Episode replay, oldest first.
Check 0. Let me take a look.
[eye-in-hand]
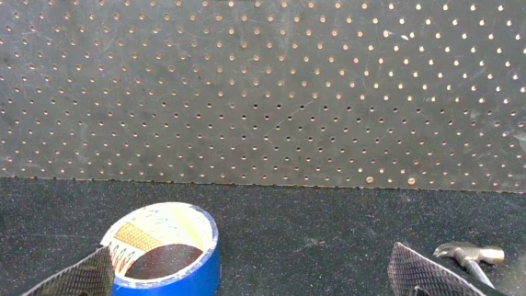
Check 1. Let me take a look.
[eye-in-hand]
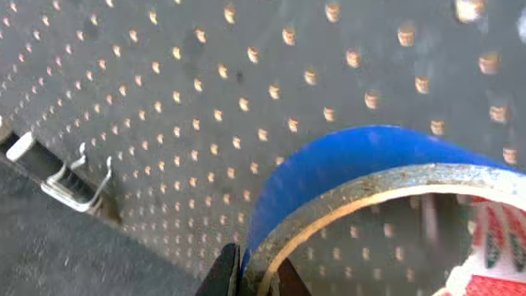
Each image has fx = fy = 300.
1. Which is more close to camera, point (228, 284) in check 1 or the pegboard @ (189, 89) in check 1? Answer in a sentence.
Point (228, 284) in check 1 is nearer the lens.
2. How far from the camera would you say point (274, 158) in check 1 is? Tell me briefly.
Maybe 19.8 centimetres.
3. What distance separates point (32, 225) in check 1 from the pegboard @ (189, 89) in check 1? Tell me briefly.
About 29.9 centimetres, straight-line.
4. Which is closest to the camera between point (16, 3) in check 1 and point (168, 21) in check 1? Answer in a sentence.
It's point (168, 21) in check 1.
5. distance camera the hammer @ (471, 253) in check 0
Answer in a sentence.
I'd estimate 28.1 centimetres.
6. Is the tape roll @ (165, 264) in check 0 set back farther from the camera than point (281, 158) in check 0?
no
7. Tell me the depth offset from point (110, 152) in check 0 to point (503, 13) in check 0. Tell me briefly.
Just about -7.8 centimetres.
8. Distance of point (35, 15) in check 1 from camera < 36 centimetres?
yes
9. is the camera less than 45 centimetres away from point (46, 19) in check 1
yes
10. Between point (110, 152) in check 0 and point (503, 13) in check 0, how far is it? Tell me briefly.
Best guess: 45.9 centimetres.
